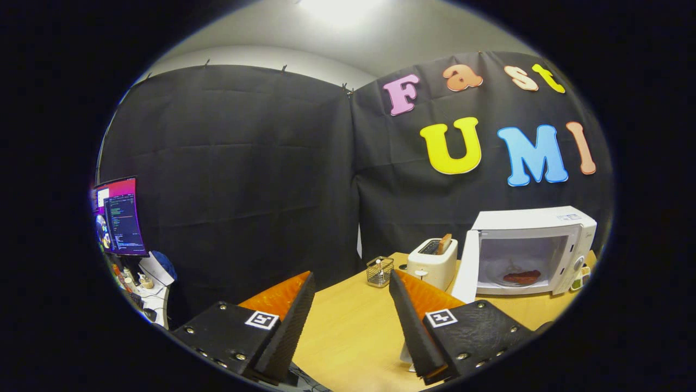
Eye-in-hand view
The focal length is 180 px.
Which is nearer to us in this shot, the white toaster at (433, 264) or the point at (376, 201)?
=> The white toaster at (433, 264)
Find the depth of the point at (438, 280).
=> 385 mm
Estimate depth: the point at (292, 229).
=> 783 mm
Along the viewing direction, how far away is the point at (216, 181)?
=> 563 mm
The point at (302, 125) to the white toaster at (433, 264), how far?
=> 900 mm
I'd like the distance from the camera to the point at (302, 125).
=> 819 mm
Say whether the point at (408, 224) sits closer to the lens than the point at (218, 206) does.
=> No
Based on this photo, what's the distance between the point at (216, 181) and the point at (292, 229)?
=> 429 mm
